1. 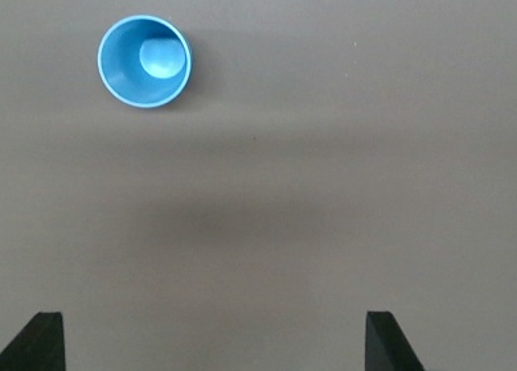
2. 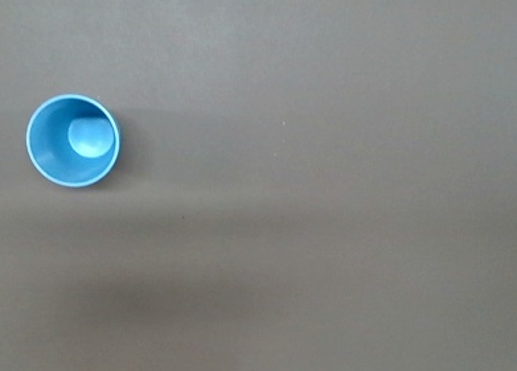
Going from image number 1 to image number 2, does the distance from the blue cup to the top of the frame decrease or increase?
Increase.
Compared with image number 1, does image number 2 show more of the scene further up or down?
Up.
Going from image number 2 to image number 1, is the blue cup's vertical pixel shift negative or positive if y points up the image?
Positive.
